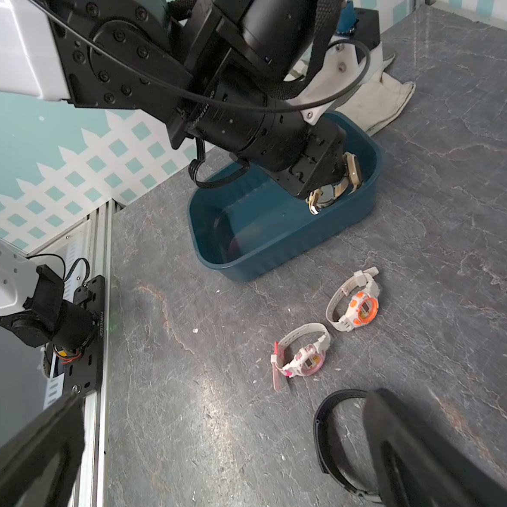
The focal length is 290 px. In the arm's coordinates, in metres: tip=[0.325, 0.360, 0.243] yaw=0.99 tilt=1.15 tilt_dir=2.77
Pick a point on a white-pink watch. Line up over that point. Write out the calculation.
White-pink watch: pixel (303, 357)
Spot straight below the gripper: (331, 456)
Offset right in the image ≈ -0.008 m
Offset up in the image ≈ 0.075 m
Image right, in the arm's axes = (cos(yaw), sin(yaw)) = (cos(0.99), sin(0.99)) = (0.549, 0.836)
Image up, in the arm's axes = (-sin(yaw), cos(yaw)) = (-0.836, 0.549)
Move = offset right * image right + offset up * image up = -0.008 * (0.549, 0.836) + 0.075 * (-0.836, 0.549) = (-0.067, 0.034) m
Target = tip + move = (0.325, 0.360) + (-0.067, 0.034) = (0.258, 0.394) m
Length of the move = sqrt((-0.067)^2 + 0.034^2) = 0.075 m
Lined up to begin with (within 0.02 m)? 0.075 >= 0.02, so no
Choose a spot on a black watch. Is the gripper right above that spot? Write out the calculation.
Black watch: pixel (334, 438)
Spot straight below the gripper: (331, 456)
Offset right in the image ≈ 0.004 m
Offset up in the image ≈ 0.014 m
Image right, in the arm's axes = (cos(yaw), sin(yaw)) = (cos(0.99), sin(0.99)) = (0.549, 0.836)
Image up, in the arm's axes = (-sin(yaw), cos(yaw)) = (-0.836, 0.549)
Move = offset right * image right + offset up * image up = 0.004 * (0.549, 0.836) + 0.014 * (-0.836, 0.549) = (-0.010, 0.011) m
Target = tip + move = (0.325, 0.360) + (-0.010, 0.011) = (0.315, 0.371) m
Length of the move = sqrt((-0.010)^2 + 0.011^2) = 0.015 m
Lined up (within 0.02 m)? 0.015 < 0.02, so yes
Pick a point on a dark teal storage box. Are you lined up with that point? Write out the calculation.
Dark teal storage box: pixel (285, 250)
Spot straight below the gripper: (331, 456)
Offset right in the image ≈ -0.009 m
Offset up in the image ≈ 0.194 m
Image right, in the arm's axes = (cos(yaw), sin(yaw)) = (cos(0.99), sin(0.99)) = (0.549, 0.836)
Image up, in the arm's axes = (-sin(yaw), cos(yaw)) = (-0.836, 0.549)
Move = offset right * image right + offset up * image up = -0.009 * (0.549, 0.836) + 0.194 * (-0.836, 0.549) = (-0.167, 0.099) m
Target = tip + move = (0.325, 0.360) + (-0.167, 0.099) = (0.158, 0.459) m
Length of the move = sqrt((-0.167)^2 + 0.099^2) = 0.194 m
Lined up (within 0.02 m)? 0.194 >= 0.02, so no
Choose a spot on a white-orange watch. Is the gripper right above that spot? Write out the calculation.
White-orange watch: pixel (353, 308)
Spot straight below the gripper: (331, 456)
Offset right in the image ≈ 0.049 m
Offset up in the image ≈ 0.113 m
Image right, in the arm's axes = (cos(yaw), sin(yaw)) = (cos(0.99), sin(0.99)) = (0.549, 0.836)
Image up, in the arm's axes = (-sin(yaw), cos(yaw)) = (-0.836, 0.549)
Move = offset right * image right + offset up * image up = 0.049 * (0.549, 0.836) + 0.113 * (-0.836, 0.549) = (-0.068, 0.103) m
Target = tip + move = (0.325, 0.360) + (-0.068, 0.103) = (0.257, 0.463) m
Length of the move = sqrt((-0.068)^2 + 0.103^2) = 0.123 m
Lined up (within 0.02 m)? 0.123 >= 0.02, so no
